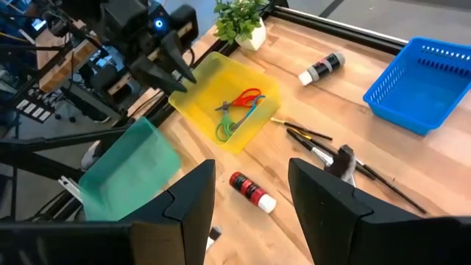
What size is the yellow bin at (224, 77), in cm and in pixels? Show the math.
Physical span: about 20.2 cm
Edge pixels: (200, 129), (253, 70)
Apparent span = sqrt((253 - 200)^2 + (129 - 70)^2) = 79 px
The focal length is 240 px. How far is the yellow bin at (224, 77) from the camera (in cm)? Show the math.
Depth = focal length * physical span / apparent span = 240 * 20.2 / 79 = 61.4 cm
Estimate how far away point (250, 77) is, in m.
0.59
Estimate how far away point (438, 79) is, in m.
0.41
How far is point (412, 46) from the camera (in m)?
0.42
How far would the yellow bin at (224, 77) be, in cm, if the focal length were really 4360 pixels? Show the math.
Depth = focal length * physical span / apparent span = 4360 * 20.2 / 79 = 1114.8 cm
